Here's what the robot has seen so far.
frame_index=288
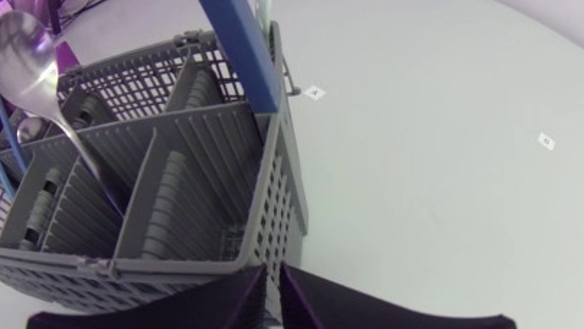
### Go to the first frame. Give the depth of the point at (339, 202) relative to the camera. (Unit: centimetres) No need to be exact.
24

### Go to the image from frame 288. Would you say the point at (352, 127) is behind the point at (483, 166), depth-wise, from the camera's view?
Yes

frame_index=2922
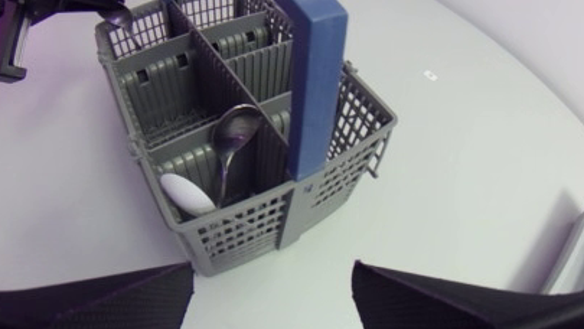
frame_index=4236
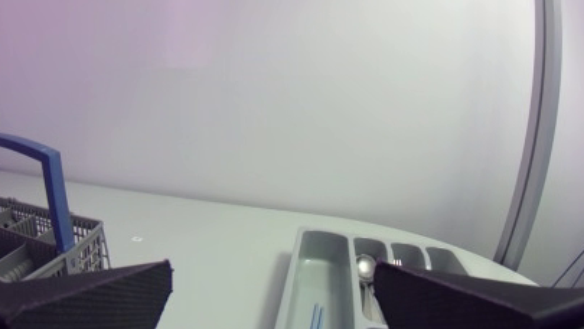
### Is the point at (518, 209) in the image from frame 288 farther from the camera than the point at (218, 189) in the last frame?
No

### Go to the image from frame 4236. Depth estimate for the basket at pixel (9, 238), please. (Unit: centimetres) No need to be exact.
24

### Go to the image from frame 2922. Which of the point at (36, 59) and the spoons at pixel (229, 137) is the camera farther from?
point at (36, 59)

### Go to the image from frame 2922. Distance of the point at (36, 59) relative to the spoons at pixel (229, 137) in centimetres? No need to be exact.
42

